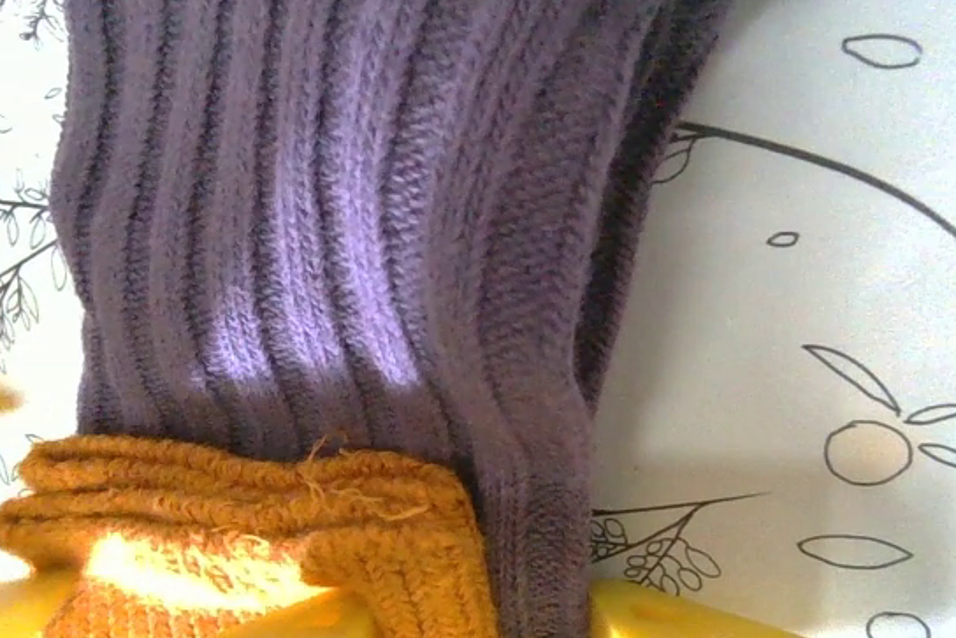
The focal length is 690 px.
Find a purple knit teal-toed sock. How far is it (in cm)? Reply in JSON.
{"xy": [357, 152], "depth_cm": 7.1}
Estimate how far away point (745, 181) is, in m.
0.073
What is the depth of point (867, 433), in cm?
7.5
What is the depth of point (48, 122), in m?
0.104
